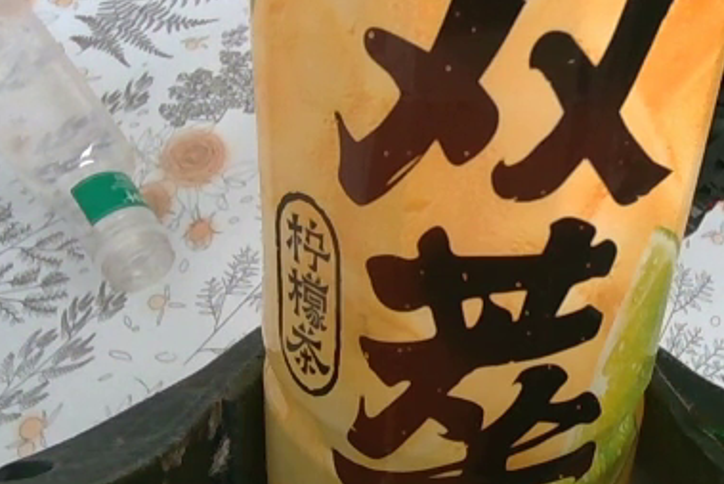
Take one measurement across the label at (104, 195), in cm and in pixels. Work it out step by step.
Actual span: about 2.9 cm
Edge pixels: (79, 205), (133, 185)
Span in the image = sqrt((133 - 79)^2 + (205 - 185)^2) = 58 px
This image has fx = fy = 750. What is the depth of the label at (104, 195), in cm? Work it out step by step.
Distance = focal length * actual span / span in the image = 750 * 2.9 / 58 = 37.5 cm
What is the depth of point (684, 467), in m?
0.090
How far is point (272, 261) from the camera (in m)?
0.093
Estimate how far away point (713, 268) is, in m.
0.458
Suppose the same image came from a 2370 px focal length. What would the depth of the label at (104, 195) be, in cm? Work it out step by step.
Distance = focal length * actual span / span in the image = 2370 * 2.9 / 58 = 118.5 cm
